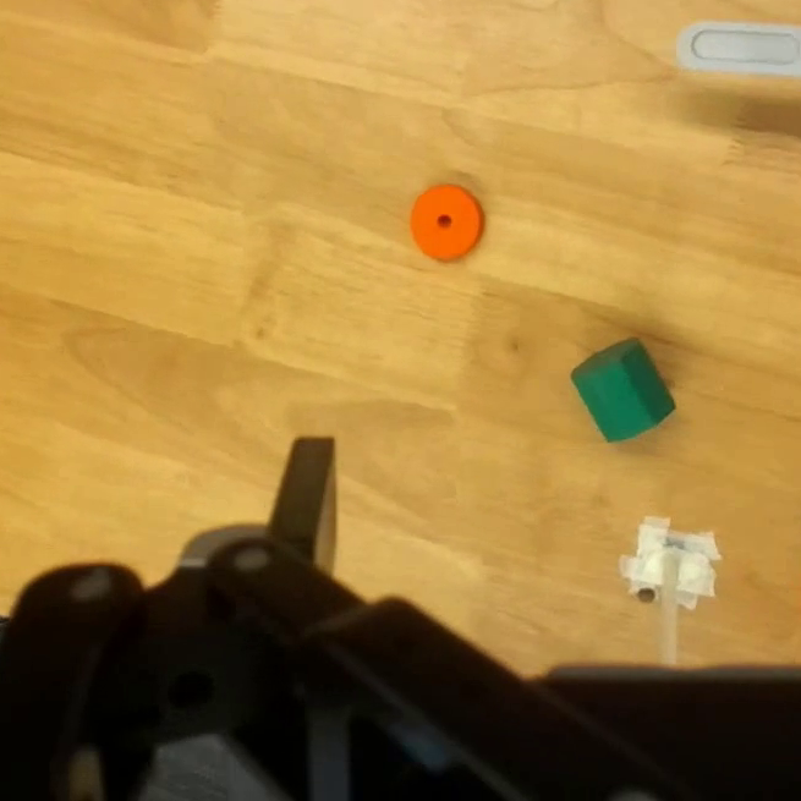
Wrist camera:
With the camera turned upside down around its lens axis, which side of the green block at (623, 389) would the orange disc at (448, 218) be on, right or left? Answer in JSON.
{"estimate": "right"}
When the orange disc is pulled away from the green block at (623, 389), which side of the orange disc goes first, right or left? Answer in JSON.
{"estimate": "left"}
